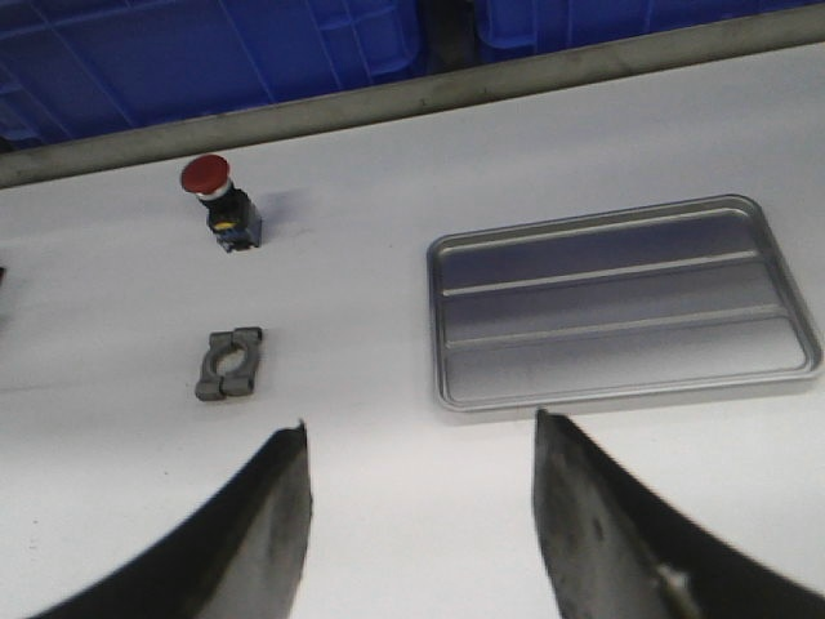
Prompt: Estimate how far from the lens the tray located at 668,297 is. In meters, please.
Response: 0.422 m

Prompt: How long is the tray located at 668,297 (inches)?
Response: 9.1 in

